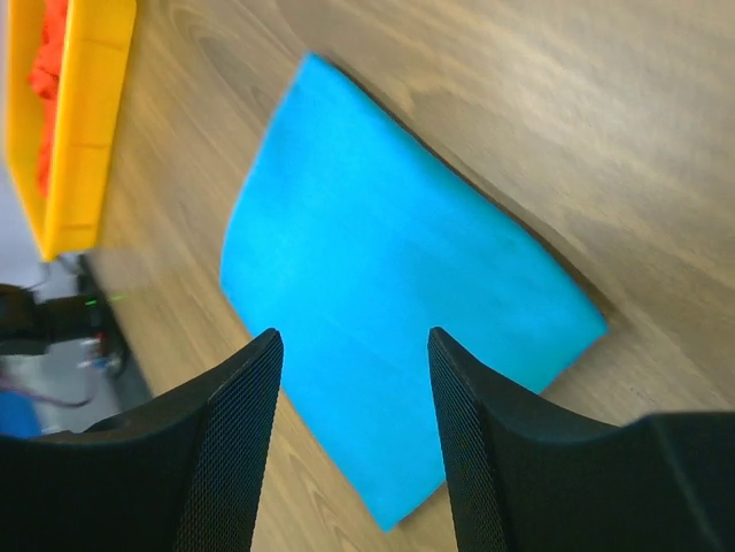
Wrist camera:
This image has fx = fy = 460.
Query: Along the direction of approach, how far does the teal cloth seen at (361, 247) lie ahead of the tips? Report lengths in cm.
Result: 10.4 centimetres
